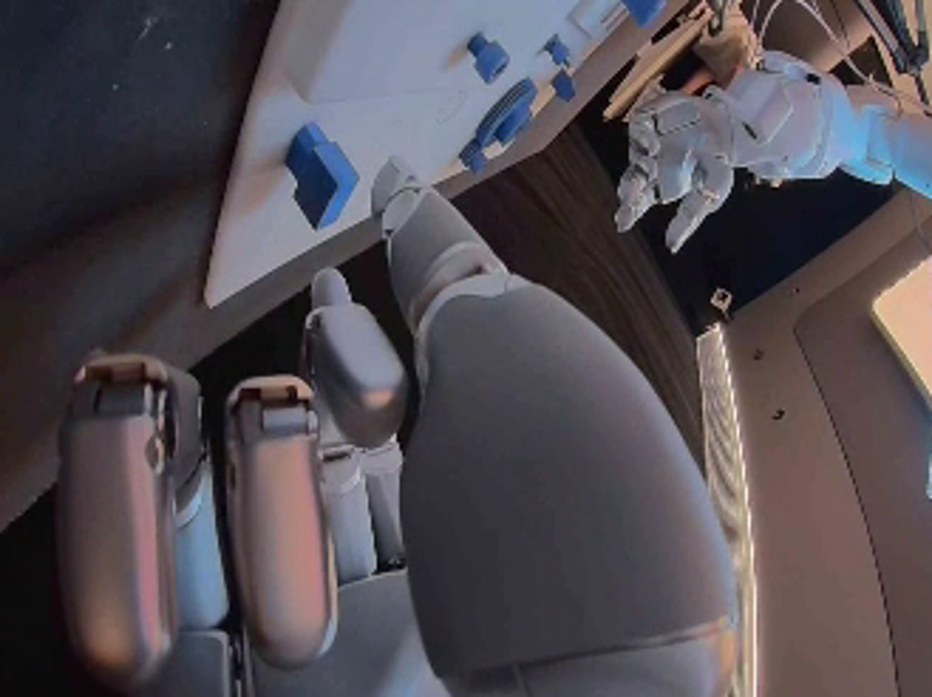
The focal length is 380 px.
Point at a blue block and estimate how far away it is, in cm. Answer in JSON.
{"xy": [327, 177], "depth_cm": 12.4}
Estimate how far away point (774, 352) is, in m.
2.010
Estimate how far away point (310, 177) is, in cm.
12.7
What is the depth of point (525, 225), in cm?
133.0
